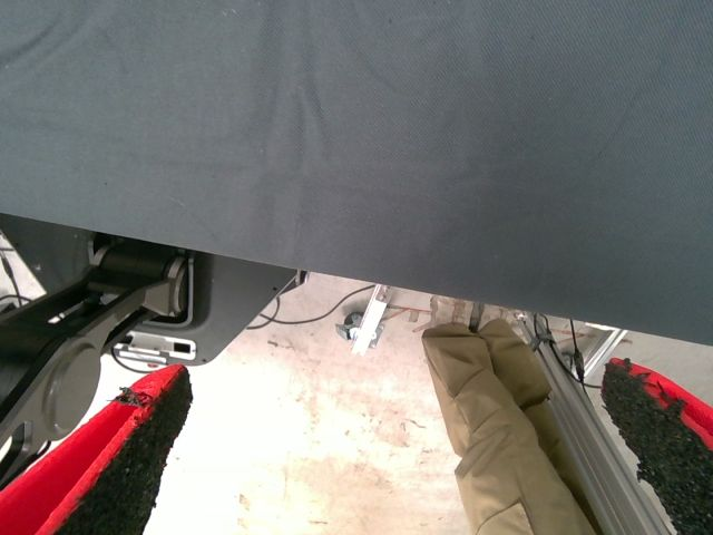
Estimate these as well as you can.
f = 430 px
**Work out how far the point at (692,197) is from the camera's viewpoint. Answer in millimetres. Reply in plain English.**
As far as I can tell, the point at (692,197) is 227 millimetres from the camera.

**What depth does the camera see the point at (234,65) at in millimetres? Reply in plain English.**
The camera is separated from the point at (234,65) by 195 millimetres.

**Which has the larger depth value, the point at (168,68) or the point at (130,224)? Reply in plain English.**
Of the point at (168,68) and the point at (130,224), the one sitting further away is the point at (130,224).

